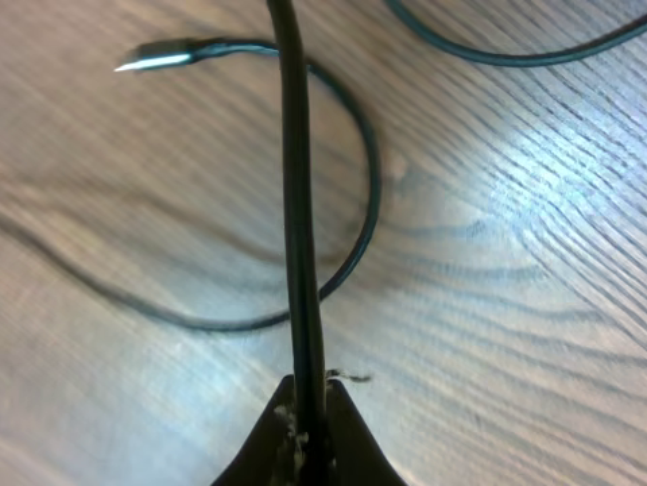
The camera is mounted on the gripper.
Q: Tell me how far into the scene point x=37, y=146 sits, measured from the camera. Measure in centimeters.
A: 20.4 cm from the camera.
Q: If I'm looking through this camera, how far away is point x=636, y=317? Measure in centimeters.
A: It's about 17.7 cm away.
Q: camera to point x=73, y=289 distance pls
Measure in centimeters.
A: The camera is 22.3 cm from point x=73, y=289.
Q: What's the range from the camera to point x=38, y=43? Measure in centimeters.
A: It's about 18.9 cm away.
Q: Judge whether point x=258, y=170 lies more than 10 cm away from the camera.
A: Yep
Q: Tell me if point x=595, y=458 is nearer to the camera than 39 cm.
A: Yep
